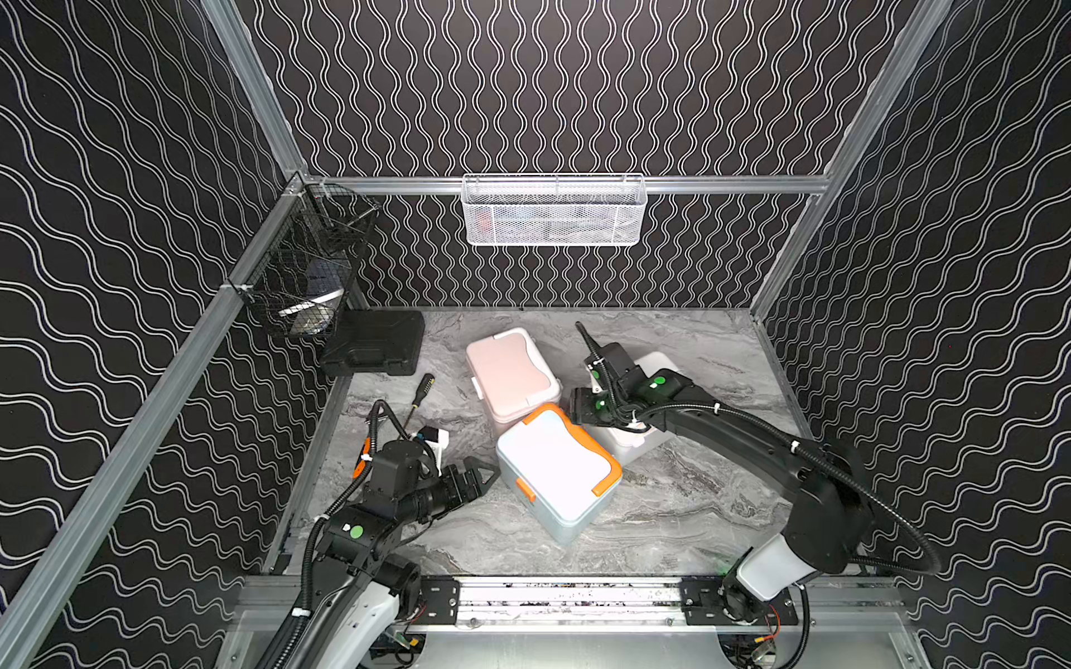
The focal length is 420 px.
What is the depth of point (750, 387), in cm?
106.6
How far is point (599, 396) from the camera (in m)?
0.734
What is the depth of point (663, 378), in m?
0.604
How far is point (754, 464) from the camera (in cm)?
49.7
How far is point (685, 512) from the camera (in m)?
0.864
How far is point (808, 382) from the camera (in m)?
1.040
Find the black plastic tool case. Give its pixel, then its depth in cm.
(393, 340), 109.3 cm
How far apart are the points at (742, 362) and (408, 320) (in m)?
0.903
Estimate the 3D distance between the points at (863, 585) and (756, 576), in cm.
35.1
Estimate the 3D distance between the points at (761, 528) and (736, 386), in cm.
35.5
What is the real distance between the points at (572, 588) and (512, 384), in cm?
40.8
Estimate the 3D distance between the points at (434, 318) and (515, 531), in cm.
65.0
